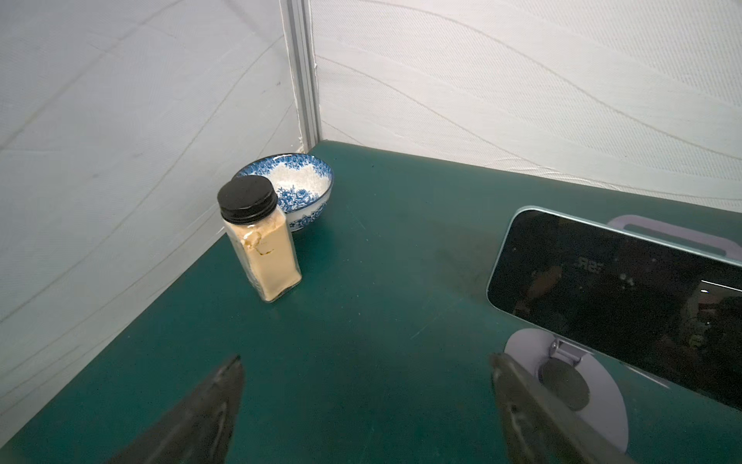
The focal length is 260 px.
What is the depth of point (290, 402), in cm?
19.6
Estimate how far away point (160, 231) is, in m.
0.29
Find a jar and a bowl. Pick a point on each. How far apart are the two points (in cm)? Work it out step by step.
Jar: pixel (256, 226), depth ≈ 20.5 cm
Bowl: pixel (300, 176), depth ≈ 35.9 cm
Offset in the image plane ≈ 6.2 cm
Depth offset = 35.9 − 20.5 = 15.4 cm
Straight-line distance = √(offset in the image plane² + depth offset²) = √(6.2² + 15.4²) = 16.6 cm
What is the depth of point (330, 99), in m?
0.49
